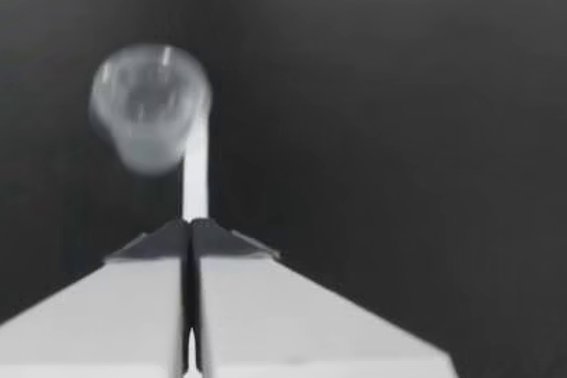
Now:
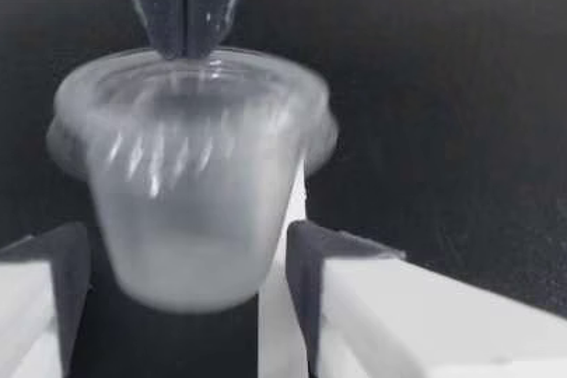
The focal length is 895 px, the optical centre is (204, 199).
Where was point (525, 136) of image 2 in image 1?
[308, 102]
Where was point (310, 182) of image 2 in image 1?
[209, 120]
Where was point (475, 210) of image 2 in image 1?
[283, 131]
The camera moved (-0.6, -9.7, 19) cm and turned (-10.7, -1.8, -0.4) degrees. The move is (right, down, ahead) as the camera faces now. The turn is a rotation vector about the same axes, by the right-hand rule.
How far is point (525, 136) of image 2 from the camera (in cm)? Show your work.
In image 1: (308, 102)
Lens distortion: small
Without the rotation = (308, 102) rotated by (10.7, 1.8, 0.4) degrees = (343, -73)
Parallax in y = -73 - 136 = -209 px
Pixels from centre = -73 - 199 = -272 px
Depth = (focal length · move down - pixels from centre · move ahead) / parallax = (895 · (-9.7) - (-272) · 19) / (-209) = (-8681.5 - (-5168)) / (-209) = -3513.5 / (-209) = 16.8 cm
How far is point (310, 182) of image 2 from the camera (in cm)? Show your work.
In image 1: (209, 120)
Lens distortion: small
Without the rotation = (209, 120) rotated by (10.7, 1.8, 0.4) degrees = (239, -53)
Parallax in y = -53 - 182 = -235 px
Pixels from centre = -53 - 199 = -252 px
Depth = (focal length · move down - pixels from centre · move ahead) / parallax = (895 · (-9.7) - (-252) · 19) / (-235) = (-8681.5 - (-4788)) / (-235) = -3893.5 / (-235) = 16.6 cm
